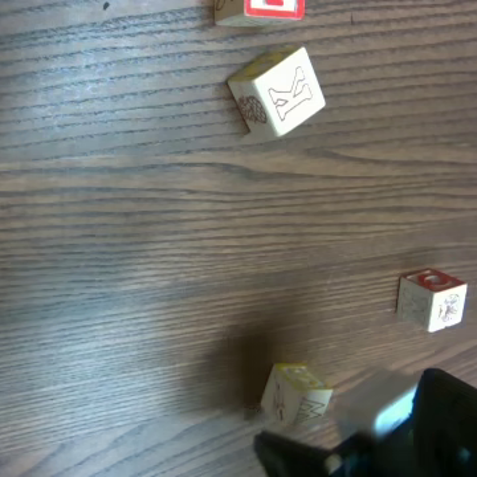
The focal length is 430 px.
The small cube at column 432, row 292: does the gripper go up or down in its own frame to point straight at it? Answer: down
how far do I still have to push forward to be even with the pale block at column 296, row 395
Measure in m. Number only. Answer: 0.129
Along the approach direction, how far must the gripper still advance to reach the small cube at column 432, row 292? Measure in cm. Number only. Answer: 16.7
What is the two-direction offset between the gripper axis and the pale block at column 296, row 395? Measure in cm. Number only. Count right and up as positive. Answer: 7.3, -13.5
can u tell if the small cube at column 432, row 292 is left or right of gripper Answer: right
